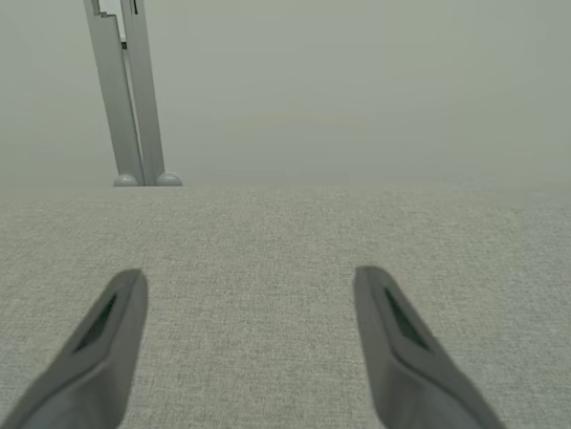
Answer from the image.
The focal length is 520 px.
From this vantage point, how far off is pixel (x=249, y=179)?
about 31.0 in
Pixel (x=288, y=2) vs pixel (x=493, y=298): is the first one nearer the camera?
no
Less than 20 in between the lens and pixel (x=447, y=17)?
no
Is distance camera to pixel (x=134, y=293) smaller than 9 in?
yes
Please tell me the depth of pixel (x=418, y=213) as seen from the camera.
about 15.8 in
